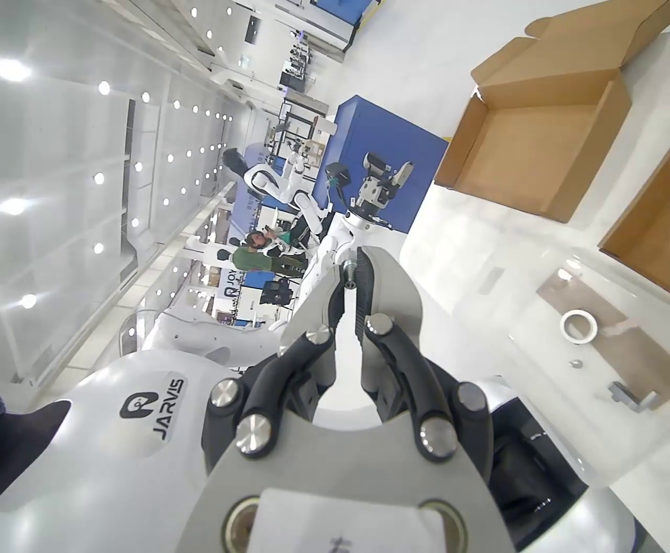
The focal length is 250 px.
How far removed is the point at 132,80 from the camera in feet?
11.407

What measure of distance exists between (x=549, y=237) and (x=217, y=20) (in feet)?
22.612

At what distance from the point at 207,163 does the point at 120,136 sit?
8.603 feet

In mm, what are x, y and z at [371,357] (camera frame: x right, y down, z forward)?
(10, 33, 89)

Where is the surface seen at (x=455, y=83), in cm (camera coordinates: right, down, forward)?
(85.0, -140.4, 189.0)

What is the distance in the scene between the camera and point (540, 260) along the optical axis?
436 mm

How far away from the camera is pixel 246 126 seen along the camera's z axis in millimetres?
6054

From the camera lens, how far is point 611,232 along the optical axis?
0.970ft

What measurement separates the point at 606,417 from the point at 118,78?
5.473 m

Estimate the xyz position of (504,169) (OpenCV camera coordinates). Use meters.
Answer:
(0.344, -0.205, 0.537)

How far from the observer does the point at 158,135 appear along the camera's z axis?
175.38 inches

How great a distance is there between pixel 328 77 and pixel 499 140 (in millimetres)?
5871

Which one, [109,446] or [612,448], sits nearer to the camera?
[109,446]

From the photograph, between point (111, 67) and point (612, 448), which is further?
point (111, 67)

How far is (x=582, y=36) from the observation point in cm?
44.4

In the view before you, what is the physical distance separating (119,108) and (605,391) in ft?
18.015

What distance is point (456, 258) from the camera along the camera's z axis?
0.604 metres

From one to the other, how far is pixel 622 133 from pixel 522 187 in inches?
6.37

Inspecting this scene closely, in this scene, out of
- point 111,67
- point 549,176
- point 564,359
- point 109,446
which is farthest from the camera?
point 111,67

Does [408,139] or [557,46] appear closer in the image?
[557,46]

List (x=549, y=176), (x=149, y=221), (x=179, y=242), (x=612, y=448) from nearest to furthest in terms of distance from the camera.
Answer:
1. (x=612, y=448)
2. (x=549, y=176)
3. (x=149, y=221)
4. (x=179, y=242)

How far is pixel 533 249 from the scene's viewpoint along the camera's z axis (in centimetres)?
45.1

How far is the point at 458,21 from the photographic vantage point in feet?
6.589
